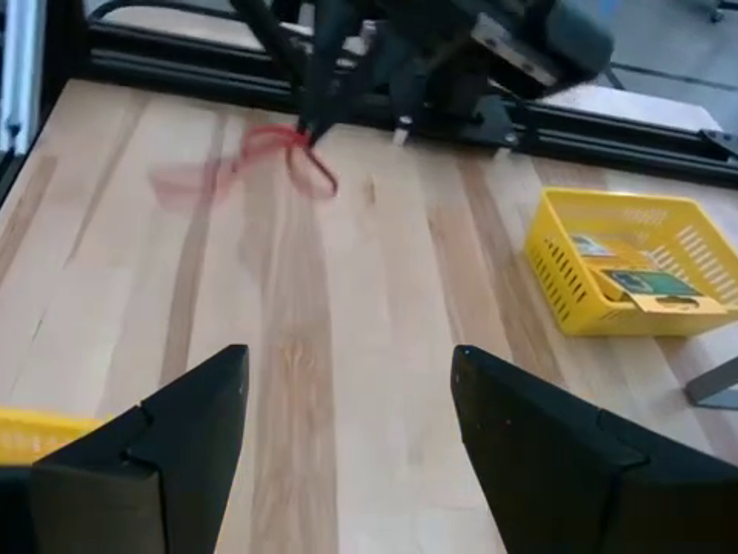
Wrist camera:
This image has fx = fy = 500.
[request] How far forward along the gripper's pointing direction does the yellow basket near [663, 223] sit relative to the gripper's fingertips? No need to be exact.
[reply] 0.32 metres
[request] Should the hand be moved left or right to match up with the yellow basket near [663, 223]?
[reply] Right
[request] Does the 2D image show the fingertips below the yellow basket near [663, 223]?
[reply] Yes
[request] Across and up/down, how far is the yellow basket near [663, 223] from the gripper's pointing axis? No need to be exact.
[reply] Right: 0.30 metres and down: 0.05 metres
